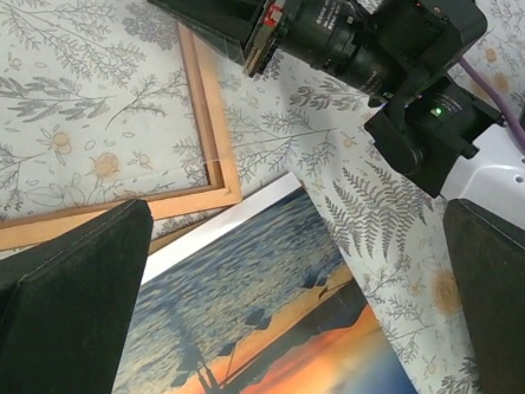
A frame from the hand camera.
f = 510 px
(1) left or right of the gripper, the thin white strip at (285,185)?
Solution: left
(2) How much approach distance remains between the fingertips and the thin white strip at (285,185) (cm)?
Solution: 18.5 centimeters
